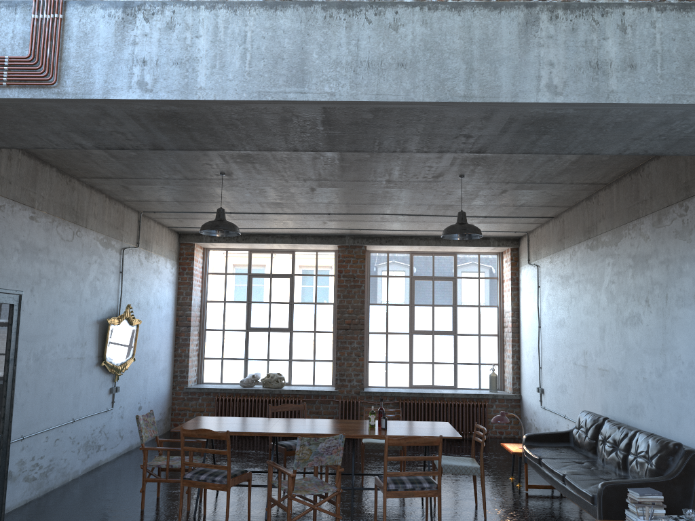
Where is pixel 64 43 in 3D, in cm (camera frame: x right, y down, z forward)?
(-183, -140, 389)

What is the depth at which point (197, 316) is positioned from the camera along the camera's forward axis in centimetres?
1251

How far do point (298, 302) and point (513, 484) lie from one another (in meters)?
6.16

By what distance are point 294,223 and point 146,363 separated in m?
3.55

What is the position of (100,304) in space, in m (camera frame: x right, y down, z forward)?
(-3.52, 0.63, 8.58)

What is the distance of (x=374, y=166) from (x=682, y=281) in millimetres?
3413

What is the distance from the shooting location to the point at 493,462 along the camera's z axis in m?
9.32

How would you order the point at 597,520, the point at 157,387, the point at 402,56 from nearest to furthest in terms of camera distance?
the point at 402,56
the point at 597,520
the point at 157,387

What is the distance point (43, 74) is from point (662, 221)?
227 inches

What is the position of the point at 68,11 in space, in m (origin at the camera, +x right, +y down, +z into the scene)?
(-1.82, -1.62, 3.91)

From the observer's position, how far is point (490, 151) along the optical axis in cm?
479

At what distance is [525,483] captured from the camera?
7631 mm

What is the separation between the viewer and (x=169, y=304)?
11.6 metres

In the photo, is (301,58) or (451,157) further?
(451,157)

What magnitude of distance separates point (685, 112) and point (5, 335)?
566cm

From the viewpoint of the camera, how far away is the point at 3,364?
5327mm

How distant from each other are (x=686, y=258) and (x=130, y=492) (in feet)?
21.8

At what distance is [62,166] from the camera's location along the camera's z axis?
7269 mm

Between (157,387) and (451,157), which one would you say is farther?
(157,387)

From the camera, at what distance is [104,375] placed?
873cm

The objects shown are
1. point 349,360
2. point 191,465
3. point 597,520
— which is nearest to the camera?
point 597,520

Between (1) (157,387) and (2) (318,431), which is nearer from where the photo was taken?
(2) (318,431)

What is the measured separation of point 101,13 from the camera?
3908 mm
